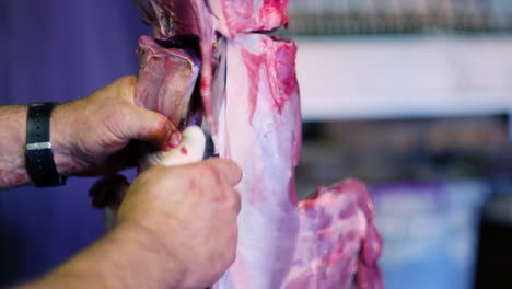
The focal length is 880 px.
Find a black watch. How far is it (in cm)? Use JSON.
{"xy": [41, 147], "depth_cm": 71.6}
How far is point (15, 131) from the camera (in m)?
0.721
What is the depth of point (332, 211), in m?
0.722
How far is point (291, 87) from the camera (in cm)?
68.1
